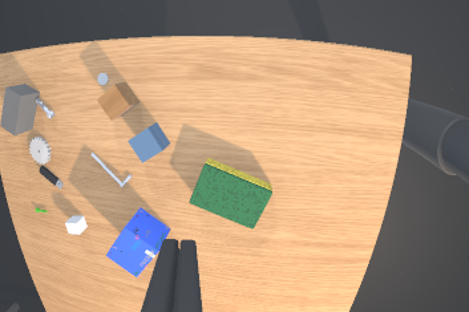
| offset from gripper axis to the coin | left 14.3 cm / up 0.1 cm |
| the cube at (117, 100) horizontal offset from tool tip | left 10.9 cm |
| the sponge at (231, 193) distance along gripper axis | 24.4 cm |
| gap fingertips the hex key | 36.3 cm |
| forward gap from fingertips along the gripper's axis to the bolt at (45, 109) | 33.2 cm |
